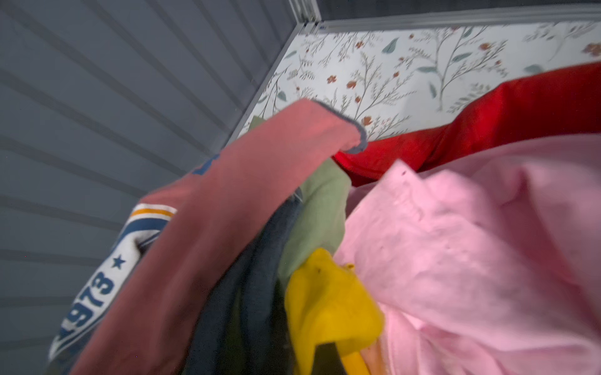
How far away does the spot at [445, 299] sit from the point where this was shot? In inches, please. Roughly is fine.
4 inches or so.
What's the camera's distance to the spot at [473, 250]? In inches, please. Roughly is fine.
Roughly 4 inches.
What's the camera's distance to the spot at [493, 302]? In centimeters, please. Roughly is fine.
9 centimeters, roughly.
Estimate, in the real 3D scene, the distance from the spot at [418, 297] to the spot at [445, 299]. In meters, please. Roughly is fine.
roughly 0.01 meters
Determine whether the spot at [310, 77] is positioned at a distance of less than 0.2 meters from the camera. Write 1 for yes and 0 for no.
0
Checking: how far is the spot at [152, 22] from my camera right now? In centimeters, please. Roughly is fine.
The camera is 29 centimeters from the spot at [152, 22].
